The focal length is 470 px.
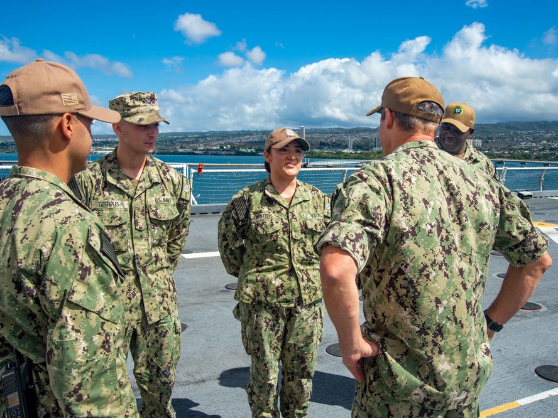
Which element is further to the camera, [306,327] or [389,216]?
[306,327]

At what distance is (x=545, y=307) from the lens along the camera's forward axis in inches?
233

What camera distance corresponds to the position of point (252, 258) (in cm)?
336

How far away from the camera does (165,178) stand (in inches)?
130

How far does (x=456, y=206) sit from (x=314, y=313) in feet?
5.11

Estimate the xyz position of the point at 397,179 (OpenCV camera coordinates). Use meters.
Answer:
(0.49, -0.12, 1.94)

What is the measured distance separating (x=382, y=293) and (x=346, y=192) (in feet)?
1.52

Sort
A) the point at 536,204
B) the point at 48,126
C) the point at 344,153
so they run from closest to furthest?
the point at 48,126
the point at 536,204
the point at 344,153

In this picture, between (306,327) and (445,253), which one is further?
(306,327)

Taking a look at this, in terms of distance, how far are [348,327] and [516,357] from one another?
11.5 ft

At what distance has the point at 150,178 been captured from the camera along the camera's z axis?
10.5ft

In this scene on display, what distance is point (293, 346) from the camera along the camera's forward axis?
3.20m

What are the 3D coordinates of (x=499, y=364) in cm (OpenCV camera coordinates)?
(205, 145, 440)

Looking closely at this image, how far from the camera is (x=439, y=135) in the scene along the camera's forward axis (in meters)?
4.53

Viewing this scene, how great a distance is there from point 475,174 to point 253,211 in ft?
5.40

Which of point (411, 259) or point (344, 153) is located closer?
point (411, 259)

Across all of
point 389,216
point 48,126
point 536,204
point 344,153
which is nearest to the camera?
point 48,126

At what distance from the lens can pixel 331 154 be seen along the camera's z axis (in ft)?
87.3

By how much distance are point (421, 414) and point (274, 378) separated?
1.35 meters

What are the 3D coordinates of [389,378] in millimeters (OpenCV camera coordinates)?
(459, 704, 1950)

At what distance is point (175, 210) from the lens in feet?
10.7

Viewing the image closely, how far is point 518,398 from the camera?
381 cm

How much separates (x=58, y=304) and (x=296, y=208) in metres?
2.16
